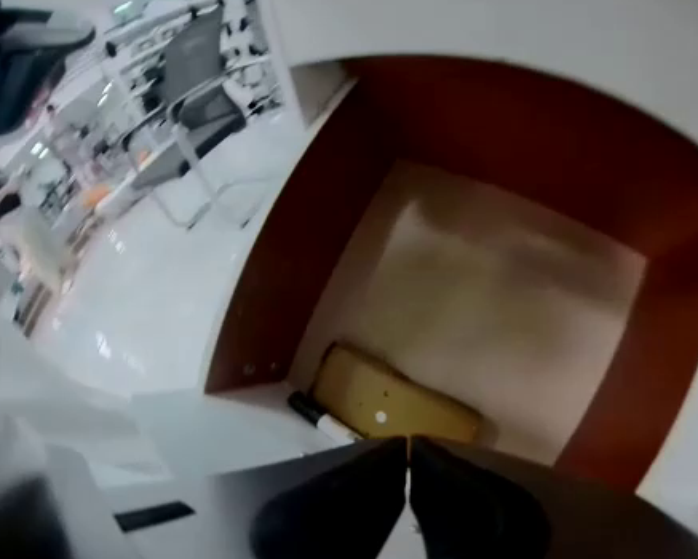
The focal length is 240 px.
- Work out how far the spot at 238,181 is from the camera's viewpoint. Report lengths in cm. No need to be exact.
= 161
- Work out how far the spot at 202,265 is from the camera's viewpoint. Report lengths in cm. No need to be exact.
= 118
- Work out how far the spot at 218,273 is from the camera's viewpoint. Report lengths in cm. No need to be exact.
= 110
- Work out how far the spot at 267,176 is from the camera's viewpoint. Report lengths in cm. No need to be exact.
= 154
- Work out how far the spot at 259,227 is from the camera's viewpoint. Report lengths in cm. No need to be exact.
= 17
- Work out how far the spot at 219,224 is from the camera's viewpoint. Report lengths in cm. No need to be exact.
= 134
